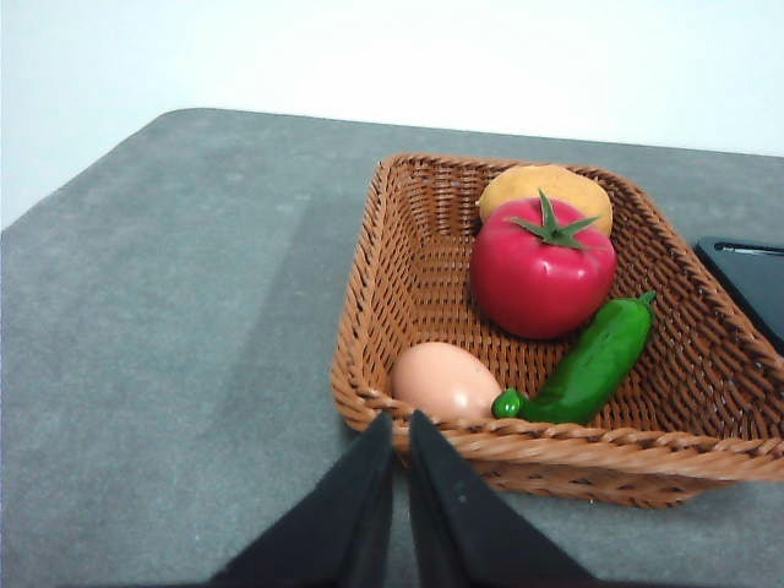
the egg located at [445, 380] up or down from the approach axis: down
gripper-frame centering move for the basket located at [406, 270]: right by 0.2 centimeters and down by 4.0 centimeters
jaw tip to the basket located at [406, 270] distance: 24.1 centimeters
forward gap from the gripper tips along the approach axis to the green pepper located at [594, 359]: 14.1 centimeters
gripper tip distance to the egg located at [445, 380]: 12.2 centimeters
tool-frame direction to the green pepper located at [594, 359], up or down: down
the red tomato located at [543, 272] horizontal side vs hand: right
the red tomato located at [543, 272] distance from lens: 28.5 centimeters
